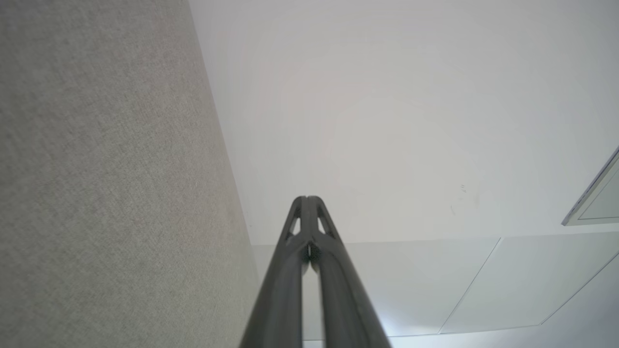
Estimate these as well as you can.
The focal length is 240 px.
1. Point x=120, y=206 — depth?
Around 168mm
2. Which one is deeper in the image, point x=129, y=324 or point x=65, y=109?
Point x=129, y=324
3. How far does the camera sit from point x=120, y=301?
Around 166mm
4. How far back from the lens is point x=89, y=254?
Around 144mm
